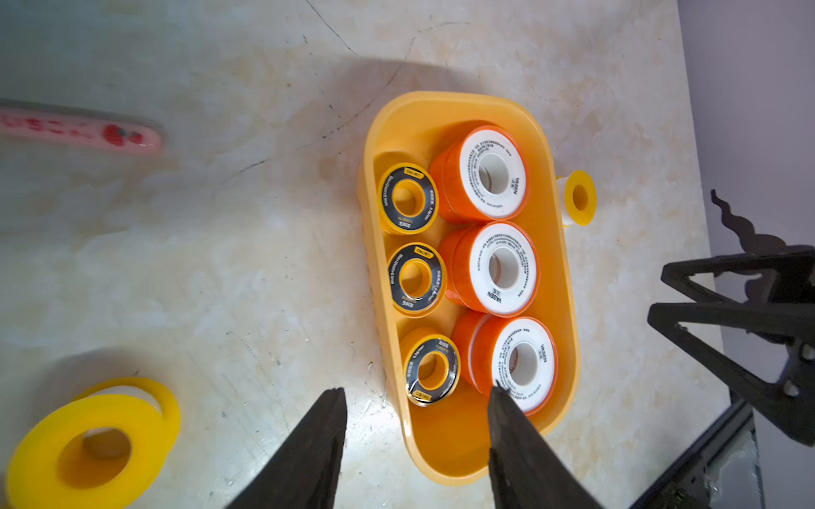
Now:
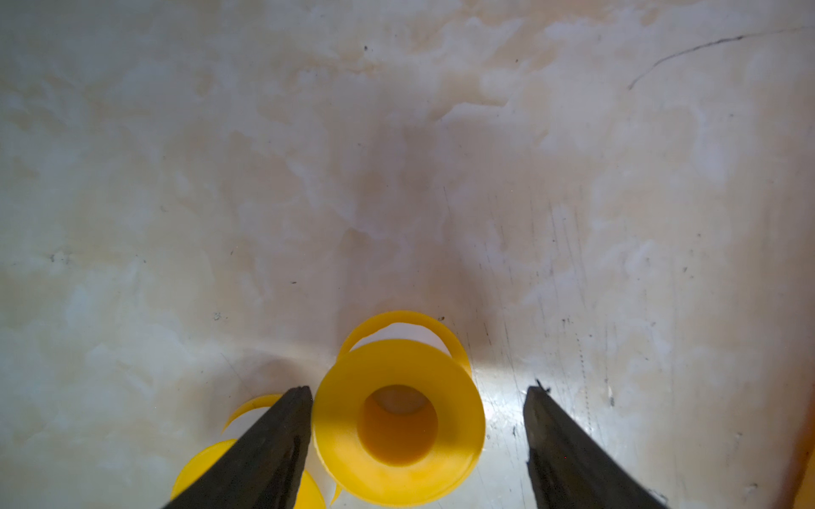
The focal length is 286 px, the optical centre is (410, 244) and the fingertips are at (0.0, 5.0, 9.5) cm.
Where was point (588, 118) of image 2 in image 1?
[193, 220]
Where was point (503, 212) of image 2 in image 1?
[157, 289]
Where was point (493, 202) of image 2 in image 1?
[147, 286]
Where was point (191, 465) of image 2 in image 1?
out of view
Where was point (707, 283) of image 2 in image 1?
[301, 278]
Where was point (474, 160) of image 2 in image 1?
[123, 266]
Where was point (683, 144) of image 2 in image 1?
[256, 217]
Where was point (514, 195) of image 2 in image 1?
[161, 277]
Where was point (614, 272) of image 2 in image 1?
[246, 294]
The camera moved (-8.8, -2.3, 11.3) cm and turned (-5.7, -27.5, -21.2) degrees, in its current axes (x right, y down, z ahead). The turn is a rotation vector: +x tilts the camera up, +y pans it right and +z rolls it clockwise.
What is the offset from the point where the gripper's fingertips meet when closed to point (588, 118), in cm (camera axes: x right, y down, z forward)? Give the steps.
In image 1: (193, 220)
Lens distortion: small
Corrected for the turn = (193, 220) rotated by (5.7, 27.5, 21.2) degrees = (379, 156)
Parallax in x = 379 - 588 = -209 px
Pixels from centre = 379 - 410 = -31 px
Depth = (focal length * move right - pixels from centre * move ahead) / parallax = (286 * (-8.8) - (-31) * 11.3) / (-209) = (-2516.8 - (-350.3)) / (-209) = -2166.5 / (-209) = 10.4 cm
Right of the camera: about 6.5 cm
Down from the camera: about -4.3 cm
From the fingertips = (right, down, depth) - fingertips = (6.5, -4.3, 10.4) - (0.0, 5.0, 9.5) = (6.5, -9.3, 0.9) cm
Between the fingers? no
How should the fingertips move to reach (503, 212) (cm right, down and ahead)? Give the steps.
In image 1: (157, 289)
Lens distortion: small
Corrected for the turn = (157, 289) rotated by (5.7, 27.5, 21.2) degrees = (342, 202)
Parallax in x = 342 - 503 = -161 px
Pixels from centre = 342 - 410 = -68 px
Depth = (focal length * move right - pixels from centre * move ahead) / parallax = (286 * (-8.8) - (-68) * 11.3) / (-161) = (-2516.8 - (-768.4)) / (-161) = -1748.4 / (-161) = 10.9 cm
Right of the camera = (x - centre x) * depth / focal length = (503 - 410) * 10.9 / 286 = 3.5 cm
Down from the camera = (y - centre y) * depth / focal length = (212 - 244) * 10.9 / 286 = -1.2 cm
From the fingertips = (right, down, depth) - fingertips = (3.5, -1.2, 10.9) - (0.0, 5.0, 9.5) = (3.5, -6.2, 1.4) cm
Between the fingers? no
